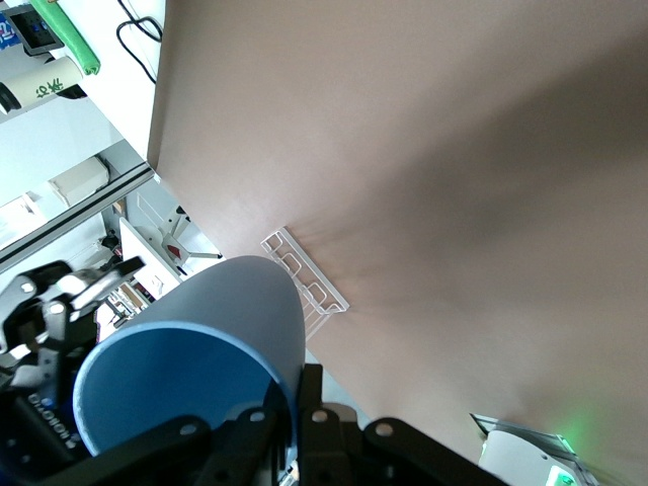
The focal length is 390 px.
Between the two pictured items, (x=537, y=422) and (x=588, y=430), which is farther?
(x=537, y=422)

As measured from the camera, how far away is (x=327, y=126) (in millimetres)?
539

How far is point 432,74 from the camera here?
1.268 feet

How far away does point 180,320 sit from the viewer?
123mm

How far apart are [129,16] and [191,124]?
21.0 centimetres

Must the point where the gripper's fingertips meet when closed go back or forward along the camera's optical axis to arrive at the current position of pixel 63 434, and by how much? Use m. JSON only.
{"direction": "forward", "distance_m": 0.111}

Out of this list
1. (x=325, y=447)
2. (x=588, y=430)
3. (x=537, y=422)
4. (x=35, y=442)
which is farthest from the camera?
(x=537, y=422)

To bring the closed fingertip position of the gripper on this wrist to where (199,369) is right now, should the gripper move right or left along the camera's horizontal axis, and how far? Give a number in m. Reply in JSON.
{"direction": "left", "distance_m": 0.053}

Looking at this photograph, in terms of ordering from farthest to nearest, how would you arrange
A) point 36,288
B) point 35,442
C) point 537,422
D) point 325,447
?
point 537,422, point 36,288, point 35,442, point 325,447

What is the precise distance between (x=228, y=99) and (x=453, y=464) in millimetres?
668

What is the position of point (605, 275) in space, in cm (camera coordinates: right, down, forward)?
(28.9, 3.2, 40.1)

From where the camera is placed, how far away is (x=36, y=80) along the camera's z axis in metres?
1.018

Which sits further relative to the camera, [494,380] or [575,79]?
[494,380]

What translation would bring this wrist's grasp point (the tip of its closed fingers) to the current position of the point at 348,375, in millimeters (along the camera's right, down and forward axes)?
(79, 344, 1046)

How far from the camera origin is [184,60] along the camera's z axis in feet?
2.197

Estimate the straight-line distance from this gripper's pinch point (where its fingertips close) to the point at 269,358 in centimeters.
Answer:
4.5

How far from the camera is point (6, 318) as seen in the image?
11.86 inches

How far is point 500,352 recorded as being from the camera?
0.610 metres

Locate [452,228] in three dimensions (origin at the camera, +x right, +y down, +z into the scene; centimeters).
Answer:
(16.3, -2.1, 50.7)

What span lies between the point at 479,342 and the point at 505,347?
1.79 inches

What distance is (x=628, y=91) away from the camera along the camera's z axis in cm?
29.1

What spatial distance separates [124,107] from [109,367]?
3.438ft

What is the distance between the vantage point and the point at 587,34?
0.935 ft

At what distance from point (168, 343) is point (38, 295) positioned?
0.632 ft

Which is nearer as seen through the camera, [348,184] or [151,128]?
[348,184]

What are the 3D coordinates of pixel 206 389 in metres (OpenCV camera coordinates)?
(-0.060, 0.072, 0.193)

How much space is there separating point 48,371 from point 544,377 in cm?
61.1
